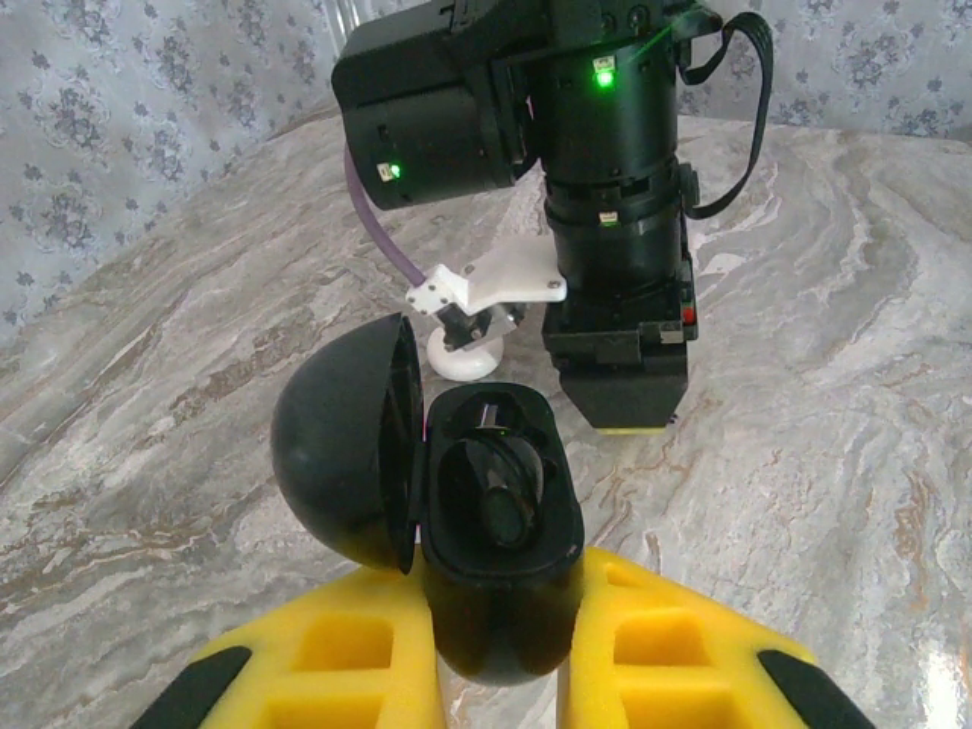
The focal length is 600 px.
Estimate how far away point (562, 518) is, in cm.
7.4
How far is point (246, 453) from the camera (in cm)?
36.2
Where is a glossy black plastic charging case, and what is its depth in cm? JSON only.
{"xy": [369, 470], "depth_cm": 6.5}
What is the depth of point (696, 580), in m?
0.282
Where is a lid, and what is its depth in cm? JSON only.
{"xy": [345, 433], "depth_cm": 6.8}
